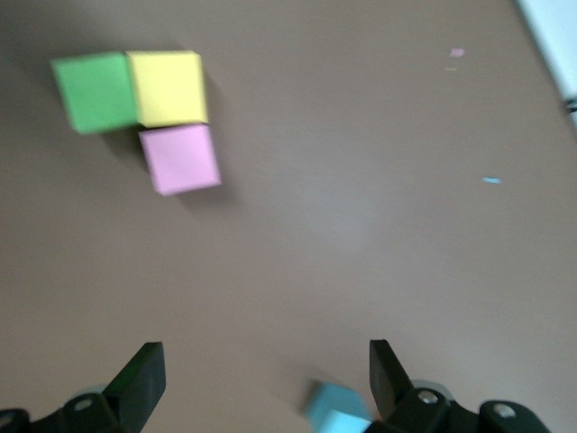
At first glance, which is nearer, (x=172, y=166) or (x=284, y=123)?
(x=172, y=166)

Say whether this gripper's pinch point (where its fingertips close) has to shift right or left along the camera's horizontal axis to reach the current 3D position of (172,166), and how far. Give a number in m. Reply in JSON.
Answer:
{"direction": "left", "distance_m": 0.105}

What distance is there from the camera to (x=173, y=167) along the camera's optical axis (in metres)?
0.344

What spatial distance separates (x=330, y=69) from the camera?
1.326ft

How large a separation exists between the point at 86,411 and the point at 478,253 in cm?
53.1

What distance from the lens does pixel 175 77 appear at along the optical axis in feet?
1.076

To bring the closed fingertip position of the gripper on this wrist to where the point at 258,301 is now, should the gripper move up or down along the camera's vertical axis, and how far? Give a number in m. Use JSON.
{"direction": "down", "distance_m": 0.051}

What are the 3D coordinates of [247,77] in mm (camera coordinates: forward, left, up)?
(390, 48, 158)

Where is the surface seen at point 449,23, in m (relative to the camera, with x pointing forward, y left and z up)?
(0.418, -0.192, 0.235)

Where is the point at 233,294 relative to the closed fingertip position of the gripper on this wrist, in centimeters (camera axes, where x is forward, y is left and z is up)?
(28.6, 6.2, -3.9)

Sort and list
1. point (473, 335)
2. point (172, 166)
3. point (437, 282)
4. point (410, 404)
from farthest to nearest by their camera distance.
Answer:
point (473, 335) → point (437, 282) → point (172, 166) → point (410, 404)

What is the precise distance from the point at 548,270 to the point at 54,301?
2.293 feet

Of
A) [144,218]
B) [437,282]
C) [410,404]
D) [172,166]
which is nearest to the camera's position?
[410,404]

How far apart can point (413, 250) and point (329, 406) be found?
24.8cm

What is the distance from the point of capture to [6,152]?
364 mm

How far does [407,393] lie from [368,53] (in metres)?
0.393

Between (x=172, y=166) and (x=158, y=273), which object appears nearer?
(x=172, y=166)

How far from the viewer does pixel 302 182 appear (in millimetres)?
432

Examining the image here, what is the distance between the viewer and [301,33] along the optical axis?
1.275 feet

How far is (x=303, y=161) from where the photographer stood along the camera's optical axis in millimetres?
425

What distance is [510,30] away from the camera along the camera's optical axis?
17.11 inches

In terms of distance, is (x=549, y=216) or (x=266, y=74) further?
(x=549, y=216)

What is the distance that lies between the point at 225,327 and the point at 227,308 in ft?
0.087

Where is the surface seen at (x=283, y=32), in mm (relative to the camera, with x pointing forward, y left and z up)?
(385, 8, 205)

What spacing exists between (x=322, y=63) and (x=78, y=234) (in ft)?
1.119

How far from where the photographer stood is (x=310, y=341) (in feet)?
1.612

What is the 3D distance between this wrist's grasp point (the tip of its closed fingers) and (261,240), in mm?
279
